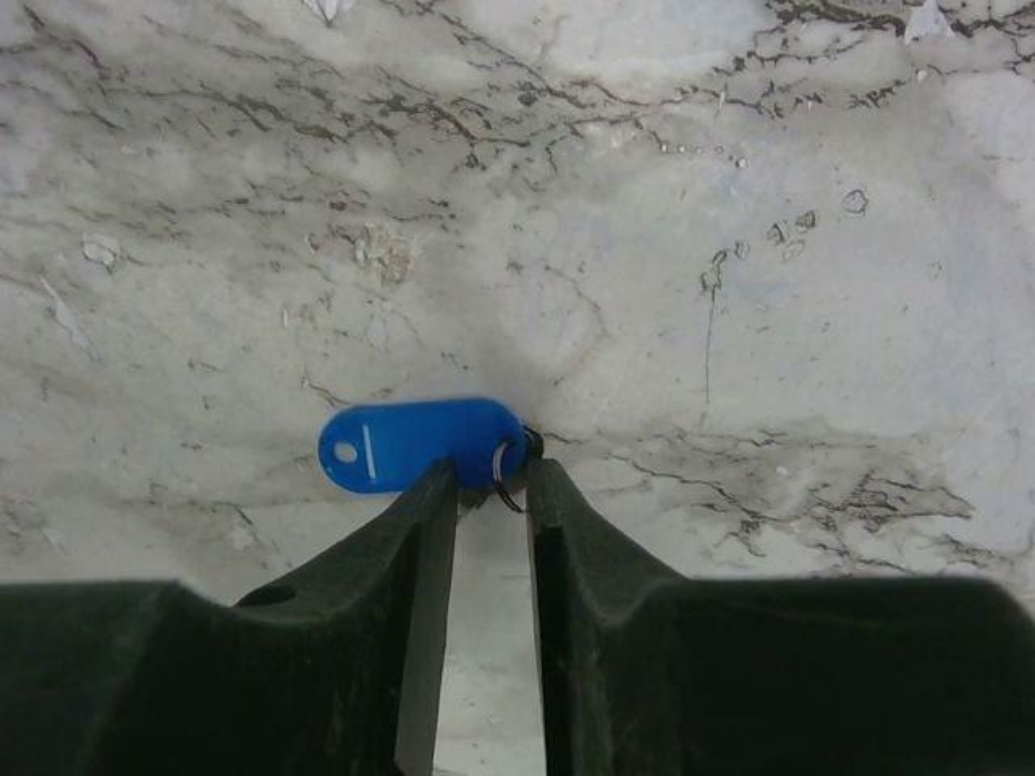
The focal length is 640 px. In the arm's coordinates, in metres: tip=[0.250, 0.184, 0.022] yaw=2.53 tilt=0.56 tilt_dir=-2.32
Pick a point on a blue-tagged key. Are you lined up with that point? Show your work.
Blue-tagged key: at (375, 448)
Going straight down, the gripper lands at: (490, 461)
Gap right in the picture ≈ -0.026 m
Gap up in the picture ≈ 0.005 m
Picture right, in the arm's axes = (cos(yaw), sin(yaw)) = (cos(2.53), sin(2.53)) = (-0.819, 0.574)
Picture up, in the arm's axes = (-sin(yaw), cos(yaw)) = (-0.574, -0.819)
Move = gap right × picture right + gap up × picture up = -0.026 × (-0.819, 0.574) + 0.005 × (-0.574, -0.819) = (0.018, -0.019) m
New position = tip + move = (0.250, 0.184) + (0.018, -0.019) = (0.268, 0.165) m
Length of the move = √(0.018² + (-0.019)²) = 0.026 m
Lined up (within 0.02 m)? 0.026 ≥ 0.02, so no
